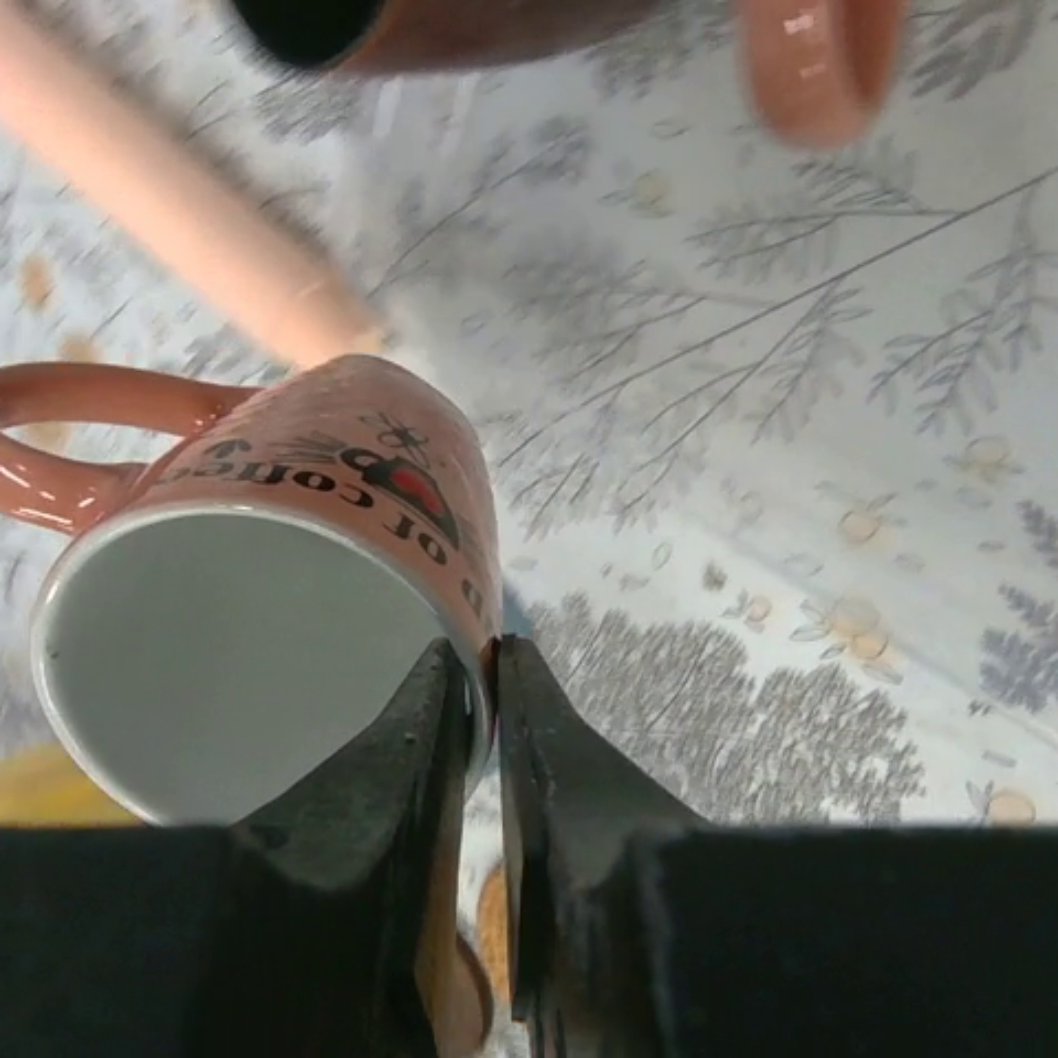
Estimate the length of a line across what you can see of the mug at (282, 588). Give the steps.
True size ≈ 6.6 cm
Edges: (40, 595), (498, 583)
Size in the image = sqrt((498 - 40)^2 + (595 - 583)^2) = 458 px
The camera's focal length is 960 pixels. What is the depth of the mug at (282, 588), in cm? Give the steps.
Depth = focal length * true size / size in the image = 960 * 6.6 / 458 = 13.8 cm
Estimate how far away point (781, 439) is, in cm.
23.5
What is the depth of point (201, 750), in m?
0.16
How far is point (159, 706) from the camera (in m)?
0.15
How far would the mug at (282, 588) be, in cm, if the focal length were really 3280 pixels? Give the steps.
Depth = focal length * true size / size in the image = 3280 * 6.6 / 458 = 47.3 cm
